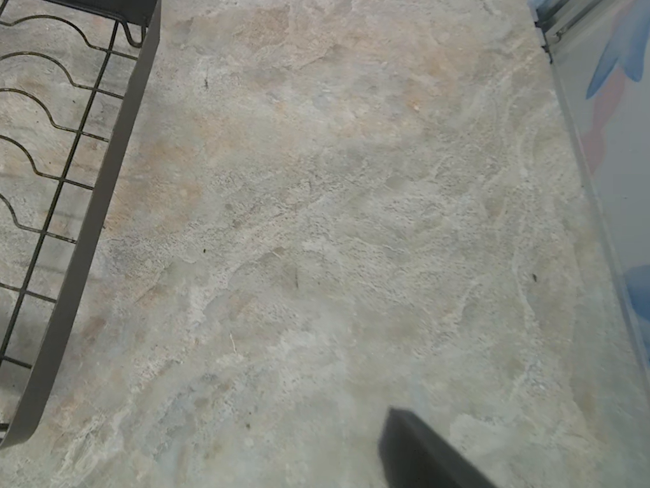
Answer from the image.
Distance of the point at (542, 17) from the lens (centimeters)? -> 50.2 cm
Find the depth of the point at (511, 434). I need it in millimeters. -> 336 mm
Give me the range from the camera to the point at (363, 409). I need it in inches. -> 11.9 in
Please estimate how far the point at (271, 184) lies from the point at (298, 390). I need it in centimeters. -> 13.2 cm
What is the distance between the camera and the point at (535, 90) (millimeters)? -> 439 mm
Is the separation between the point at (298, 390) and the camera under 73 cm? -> Yes
